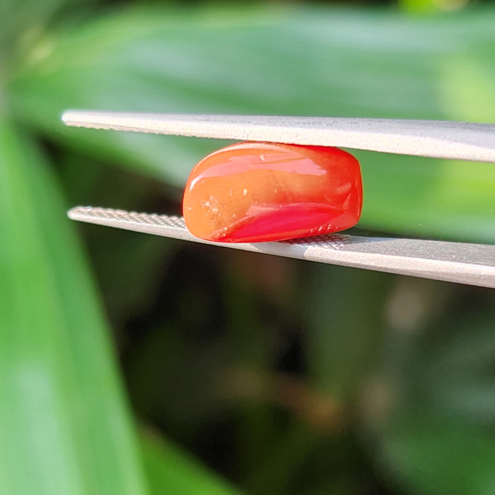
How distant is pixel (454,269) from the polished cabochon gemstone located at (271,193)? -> About 0.011 m, straight-line.
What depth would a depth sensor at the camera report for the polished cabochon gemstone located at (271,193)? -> 0.049 m.
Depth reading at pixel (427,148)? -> Estimated at 0.045 m.
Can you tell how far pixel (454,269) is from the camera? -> 0.046 m, roughly.
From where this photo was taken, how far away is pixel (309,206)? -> About 0.050 m from the camera.
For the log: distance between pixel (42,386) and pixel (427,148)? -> Roughly 0.036 m in a straight line.
